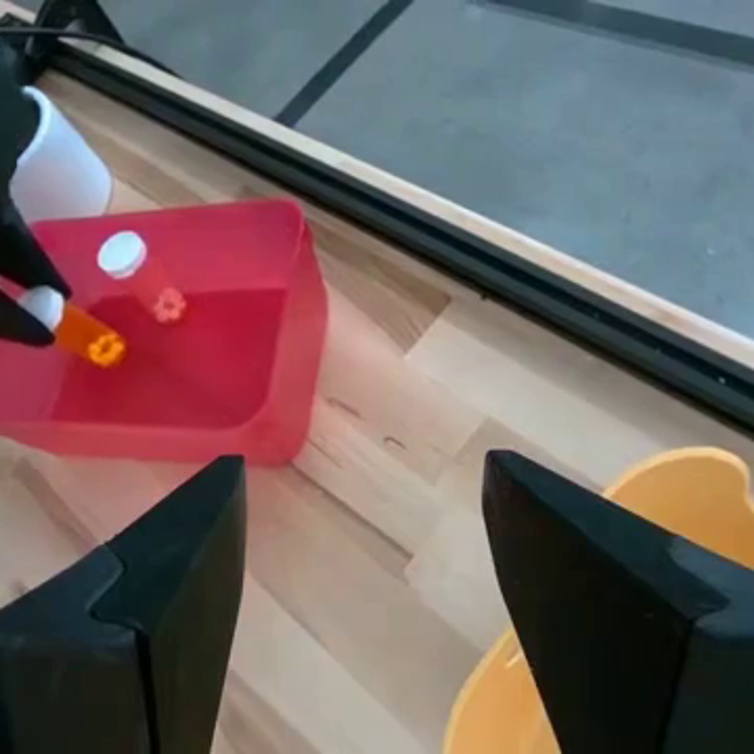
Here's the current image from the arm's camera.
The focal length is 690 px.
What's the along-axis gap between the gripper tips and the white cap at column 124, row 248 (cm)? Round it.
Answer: 27
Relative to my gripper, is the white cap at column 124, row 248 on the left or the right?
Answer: left
